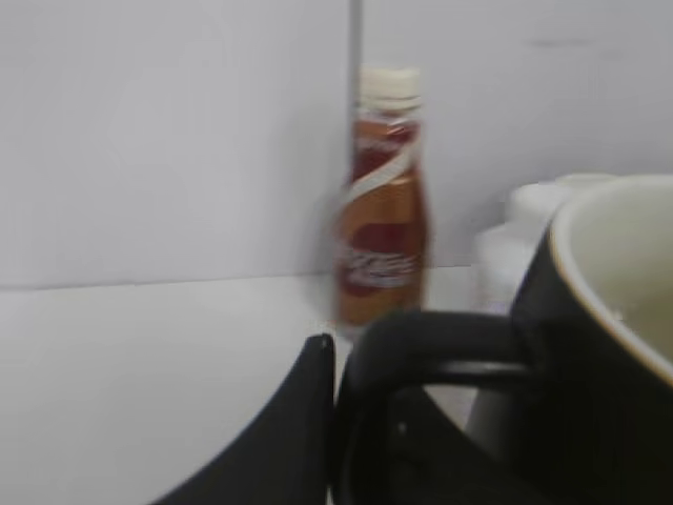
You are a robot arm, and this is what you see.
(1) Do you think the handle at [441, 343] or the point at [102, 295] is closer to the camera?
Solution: the handle at [441, 343]
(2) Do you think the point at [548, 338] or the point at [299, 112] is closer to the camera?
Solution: the point at [548, 338]
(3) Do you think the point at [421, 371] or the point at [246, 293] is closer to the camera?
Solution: the point at [421, 371]
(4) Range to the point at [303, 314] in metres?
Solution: ~0.333 metres
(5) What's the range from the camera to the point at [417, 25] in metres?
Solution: ~0.316 metres
